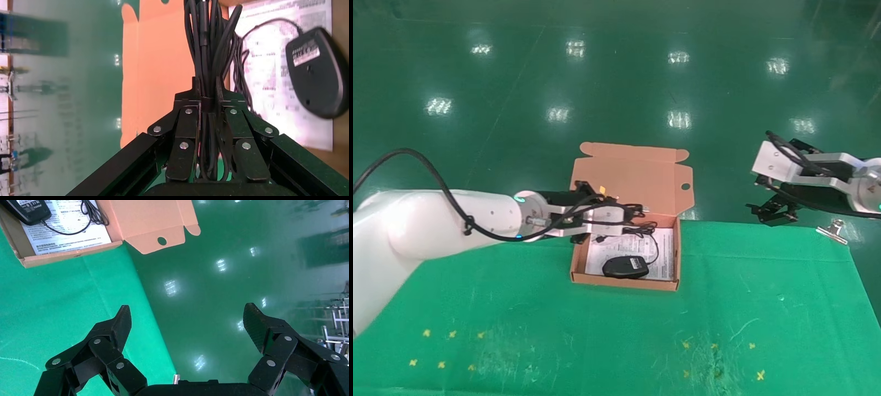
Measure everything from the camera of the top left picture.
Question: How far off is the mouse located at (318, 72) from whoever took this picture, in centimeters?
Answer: 24.7 cm

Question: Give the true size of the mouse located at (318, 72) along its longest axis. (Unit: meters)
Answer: 0.105 m

